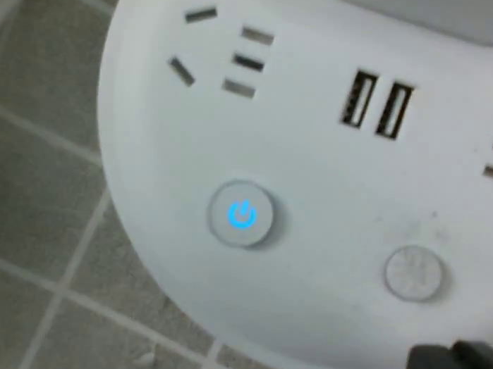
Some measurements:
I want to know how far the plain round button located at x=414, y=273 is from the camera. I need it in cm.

about 14.8 centimetres

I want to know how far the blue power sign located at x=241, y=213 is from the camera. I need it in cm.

about 14.9 centimetres

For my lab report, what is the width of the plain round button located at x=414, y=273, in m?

about 0.015 metres

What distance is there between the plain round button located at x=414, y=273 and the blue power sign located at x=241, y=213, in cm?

about 4.2 centimetres

